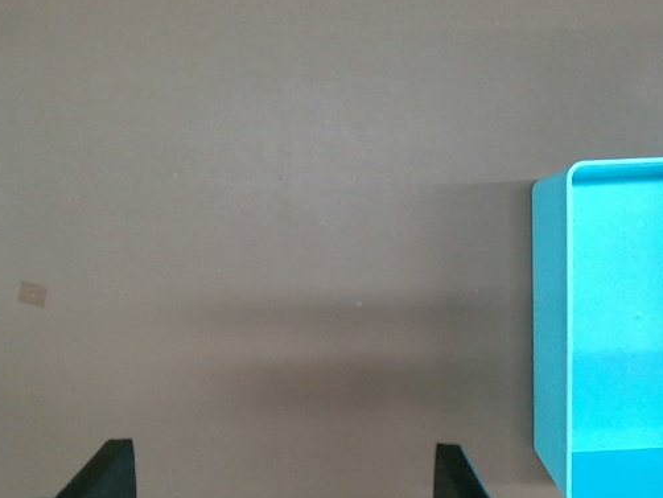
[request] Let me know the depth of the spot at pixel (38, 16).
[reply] ~20.7 in
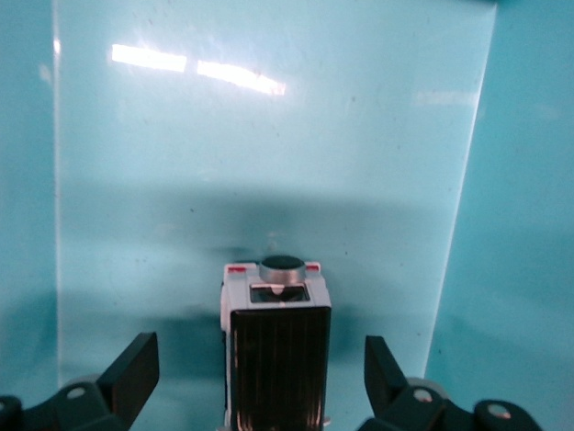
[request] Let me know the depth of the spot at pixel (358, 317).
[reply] ~8.4 in
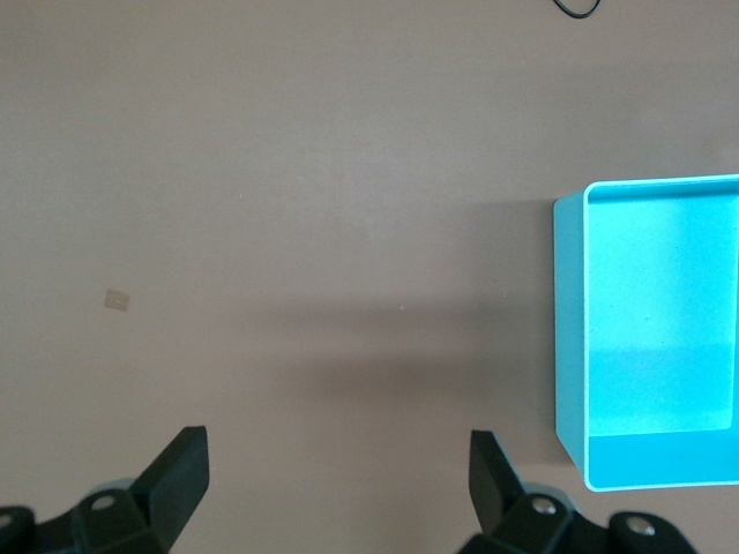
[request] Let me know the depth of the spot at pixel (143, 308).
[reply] ~21.7 in
